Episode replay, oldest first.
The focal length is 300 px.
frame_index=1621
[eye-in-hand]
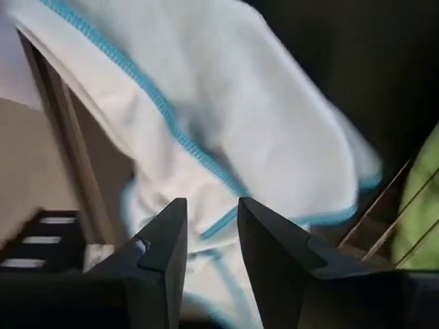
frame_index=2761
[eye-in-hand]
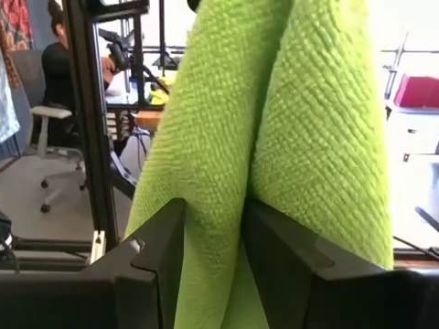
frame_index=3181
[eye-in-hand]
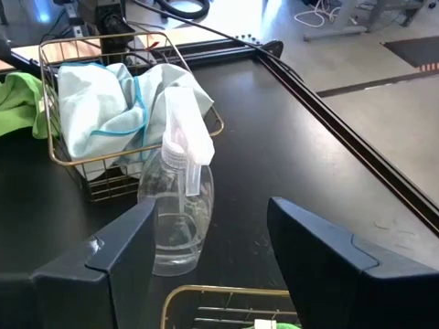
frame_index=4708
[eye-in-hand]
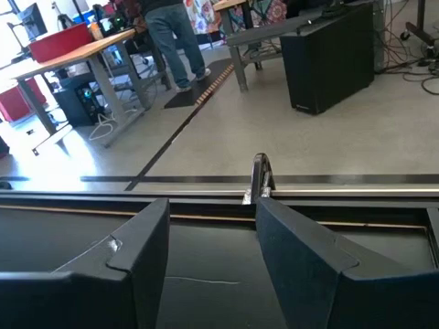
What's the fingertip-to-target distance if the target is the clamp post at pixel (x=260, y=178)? about 0.196 m
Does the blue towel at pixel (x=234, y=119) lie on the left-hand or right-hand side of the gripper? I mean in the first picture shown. right
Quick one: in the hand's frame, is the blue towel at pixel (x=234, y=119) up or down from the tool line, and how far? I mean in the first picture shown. 0.019 m up
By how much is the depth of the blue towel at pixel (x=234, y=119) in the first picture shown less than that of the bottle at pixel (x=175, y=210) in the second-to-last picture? 0.125 m
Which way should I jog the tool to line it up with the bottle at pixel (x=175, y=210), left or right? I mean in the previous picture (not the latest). left
